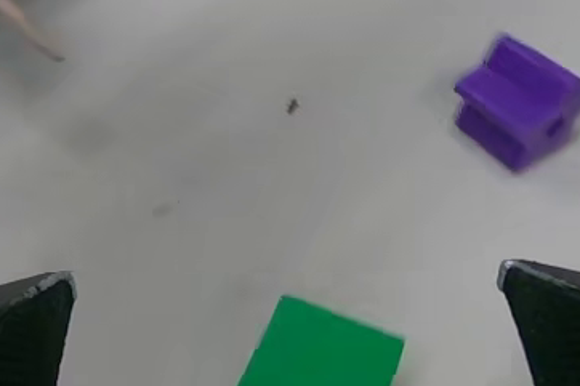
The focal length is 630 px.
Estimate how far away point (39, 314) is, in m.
0.09
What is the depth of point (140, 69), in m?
0.24
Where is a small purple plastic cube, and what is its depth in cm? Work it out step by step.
Position in the image: (523, 106)
Edge pixels: (471, 74), (567, 138)
Span in the image = sqrt((567 - 471)^2 + (138 - 74)^2) = 115 px
True span: about 3.6 cm
Depth = focal length * true span / span in the image = 630 * 3.6 / 115 = 19.7 cm
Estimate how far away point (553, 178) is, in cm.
19.4
